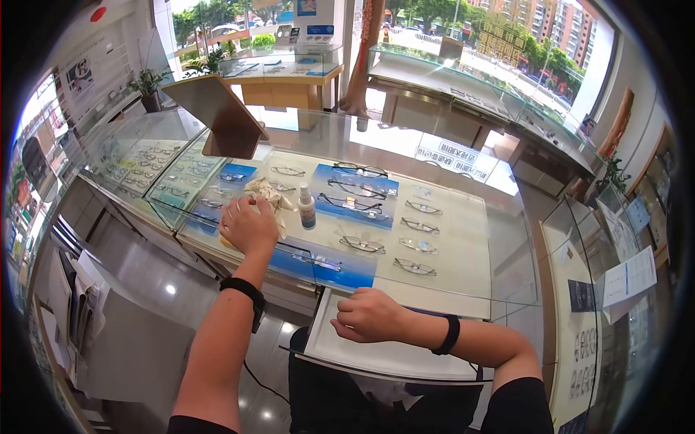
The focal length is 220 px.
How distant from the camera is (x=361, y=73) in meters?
1.75

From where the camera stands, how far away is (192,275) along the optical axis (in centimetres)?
122.6

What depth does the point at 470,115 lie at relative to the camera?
63.06 inches

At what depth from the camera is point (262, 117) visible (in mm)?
3063

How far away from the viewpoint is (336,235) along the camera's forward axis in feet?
2.24

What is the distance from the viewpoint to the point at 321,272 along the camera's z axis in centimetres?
59.7

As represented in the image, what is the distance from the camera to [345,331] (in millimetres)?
335

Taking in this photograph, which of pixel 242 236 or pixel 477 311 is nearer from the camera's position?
pixel 242 236

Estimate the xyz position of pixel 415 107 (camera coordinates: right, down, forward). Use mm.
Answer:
(655, -1084, 1806)

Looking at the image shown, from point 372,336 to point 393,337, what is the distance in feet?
0.11

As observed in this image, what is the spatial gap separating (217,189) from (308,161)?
1.234ft

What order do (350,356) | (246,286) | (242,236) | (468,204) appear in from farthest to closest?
(468,204) → (350,356) → (242,236) → (246,286)

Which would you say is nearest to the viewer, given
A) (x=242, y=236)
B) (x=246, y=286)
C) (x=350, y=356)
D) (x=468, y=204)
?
(x=246, y=286)

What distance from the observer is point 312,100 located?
1.77m

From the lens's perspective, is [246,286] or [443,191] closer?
[246,286]

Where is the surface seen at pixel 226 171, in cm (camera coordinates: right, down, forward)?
(-48.8, -20.9, 79.9)

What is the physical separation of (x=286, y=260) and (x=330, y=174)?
349mm

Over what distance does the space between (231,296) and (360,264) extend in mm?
385

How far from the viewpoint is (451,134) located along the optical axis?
6.208ft

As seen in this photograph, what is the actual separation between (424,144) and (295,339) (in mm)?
2773

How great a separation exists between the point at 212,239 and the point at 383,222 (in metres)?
0.58

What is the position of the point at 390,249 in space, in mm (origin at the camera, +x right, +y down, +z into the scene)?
(136, 81, 663)

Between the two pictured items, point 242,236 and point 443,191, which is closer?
point 242,236
